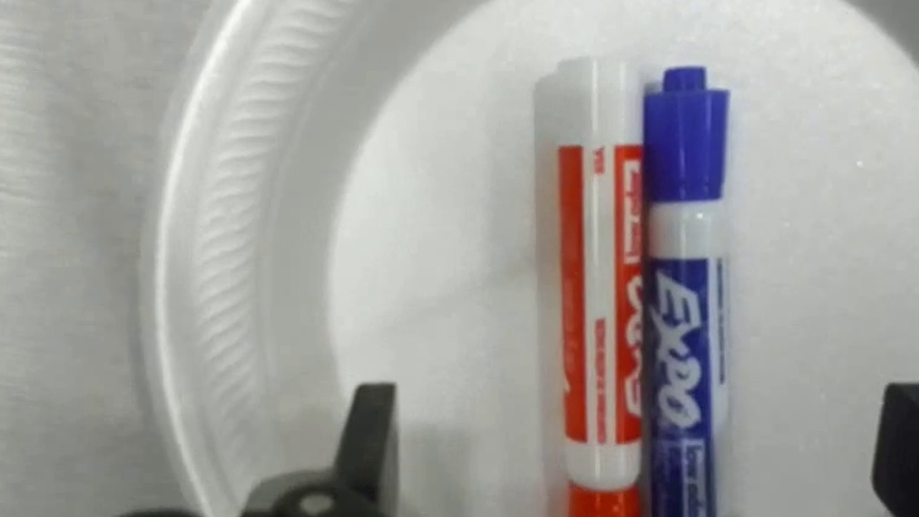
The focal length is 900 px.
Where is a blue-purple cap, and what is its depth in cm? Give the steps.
Position in the image: (687, 108)
Edge pixels: (686, 67), (686, 201)
Size in the image = 201 - 67 = 134 px
Physical size ≈ 2.8 cm
Depth = focal length * physical size / size in the image = 900 * 2.8 / 134 = 18.8 cm
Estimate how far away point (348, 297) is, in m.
0.20
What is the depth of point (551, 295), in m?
0.20
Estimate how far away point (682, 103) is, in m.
0.19
